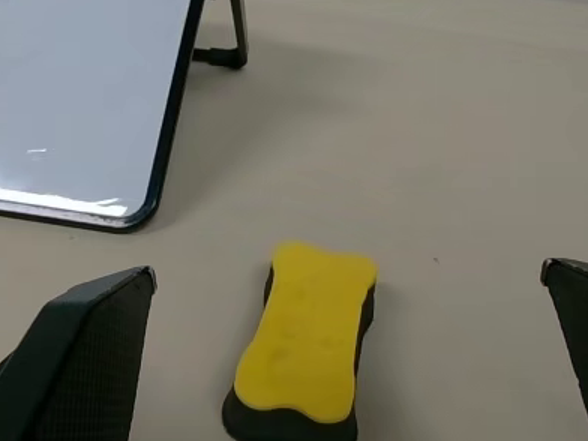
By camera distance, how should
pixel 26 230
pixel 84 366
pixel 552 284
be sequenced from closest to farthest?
pixel 84 366
pixel 552 284
pixel 26 230

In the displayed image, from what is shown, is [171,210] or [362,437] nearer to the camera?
[362,437]

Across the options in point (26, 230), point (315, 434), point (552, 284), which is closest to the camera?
point (552, 284)

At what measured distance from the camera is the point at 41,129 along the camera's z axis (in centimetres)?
23.2

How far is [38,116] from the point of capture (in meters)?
0.233

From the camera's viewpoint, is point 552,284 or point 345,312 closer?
point 552,284

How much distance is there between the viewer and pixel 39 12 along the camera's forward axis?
9.60 inches

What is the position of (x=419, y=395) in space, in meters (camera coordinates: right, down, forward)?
(0.039, 0.055, 0.184)

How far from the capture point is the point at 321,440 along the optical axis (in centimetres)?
15.6

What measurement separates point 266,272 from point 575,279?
14.0 cm

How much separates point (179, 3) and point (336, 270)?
13.5cm

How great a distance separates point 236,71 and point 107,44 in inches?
4.94

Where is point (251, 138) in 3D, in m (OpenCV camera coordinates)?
(-0.021, -0.041, 0.298)

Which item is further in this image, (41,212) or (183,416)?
(41,212)

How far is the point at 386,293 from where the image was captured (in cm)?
21.9

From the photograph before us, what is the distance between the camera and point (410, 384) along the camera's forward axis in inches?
7.38

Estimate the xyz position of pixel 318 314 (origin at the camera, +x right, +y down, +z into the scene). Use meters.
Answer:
(0.008, 0.029, 0.181)

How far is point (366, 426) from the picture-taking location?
17.4 centimetres

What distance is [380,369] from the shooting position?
19.1cm

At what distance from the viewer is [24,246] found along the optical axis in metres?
0.219

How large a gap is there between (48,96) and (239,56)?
14.5 cm

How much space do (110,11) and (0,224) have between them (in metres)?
0.098

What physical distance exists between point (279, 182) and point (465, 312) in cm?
10.2
